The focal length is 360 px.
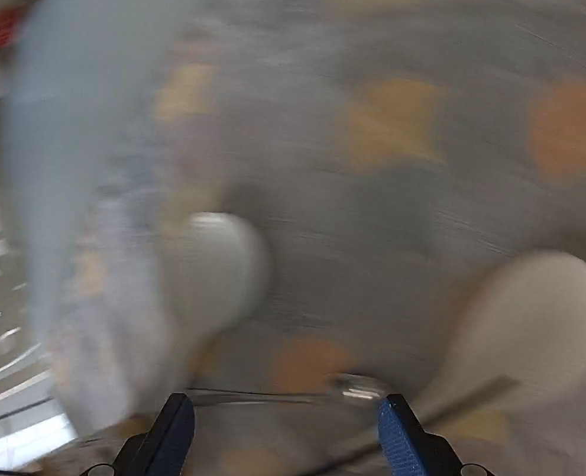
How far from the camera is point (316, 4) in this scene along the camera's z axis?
179mm

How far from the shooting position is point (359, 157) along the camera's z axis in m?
0.175

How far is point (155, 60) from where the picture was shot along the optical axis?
252mm

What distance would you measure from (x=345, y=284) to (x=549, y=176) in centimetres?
11.4

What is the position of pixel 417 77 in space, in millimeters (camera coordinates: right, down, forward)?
(59, -80, 158)

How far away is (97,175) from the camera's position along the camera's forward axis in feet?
0.994

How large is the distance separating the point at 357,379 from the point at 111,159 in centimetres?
26.2

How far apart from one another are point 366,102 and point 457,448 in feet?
0.592

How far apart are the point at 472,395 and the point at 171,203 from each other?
0.219 meters

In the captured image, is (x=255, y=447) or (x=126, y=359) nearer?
(x=255, y=447)

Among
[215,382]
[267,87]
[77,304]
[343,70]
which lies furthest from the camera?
[77,304]

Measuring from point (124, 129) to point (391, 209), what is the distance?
0.746ft

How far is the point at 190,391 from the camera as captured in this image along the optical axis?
24.9 cm

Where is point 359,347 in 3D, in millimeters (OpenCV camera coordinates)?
(34, 56, 179)

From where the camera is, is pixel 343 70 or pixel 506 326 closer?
pixel 506 326

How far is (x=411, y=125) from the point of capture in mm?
161

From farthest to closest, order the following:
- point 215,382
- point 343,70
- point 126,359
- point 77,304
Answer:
point 77,304 > point 126,359 > point 215,382 > point 343,70

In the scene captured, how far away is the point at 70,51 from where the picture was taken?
0.356m

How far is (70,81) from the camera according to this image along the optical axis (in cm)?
35.0

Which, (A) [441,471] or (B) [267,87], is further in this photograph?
(B) [267,87]

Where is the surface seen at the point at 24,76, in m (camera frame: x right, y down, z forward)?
(-0.448, -0.309, 0.460)

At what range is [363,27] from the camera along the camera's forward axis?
16.9 centimetres

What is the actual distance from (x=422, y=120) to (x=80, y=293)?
345mm
